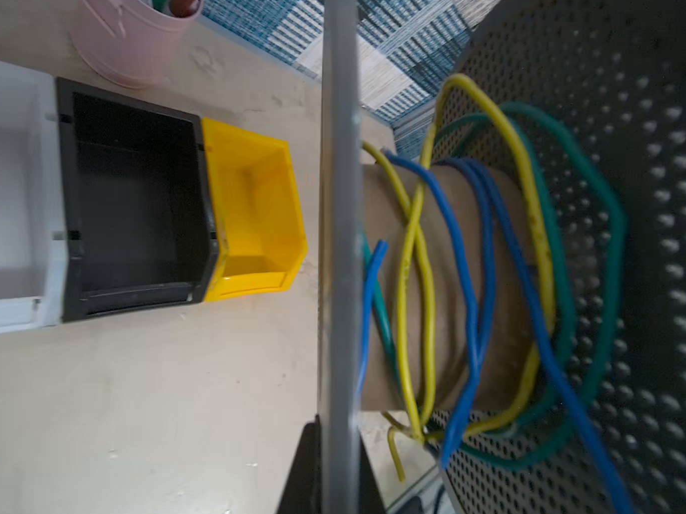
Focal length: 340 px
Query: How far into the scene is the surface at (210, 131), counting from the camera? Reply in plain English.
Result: It's 35.6 cm away.
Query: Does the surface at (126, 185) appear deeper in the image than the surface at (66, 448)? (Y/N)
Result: Y
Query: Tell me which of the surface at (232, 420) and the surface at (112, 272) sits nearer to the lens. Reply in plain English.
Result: It looks like the surface at (112, 272) is nearer.
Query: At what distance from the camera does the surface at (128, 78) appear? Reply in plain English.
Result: The surface at (128, 78) sits about 36.4 cm away.
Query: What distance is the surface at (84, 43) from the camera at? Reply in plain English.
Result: Roughly 33.3 cm.
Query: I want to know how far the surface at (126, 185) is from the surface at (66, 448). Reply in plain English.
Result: 23.5 cm
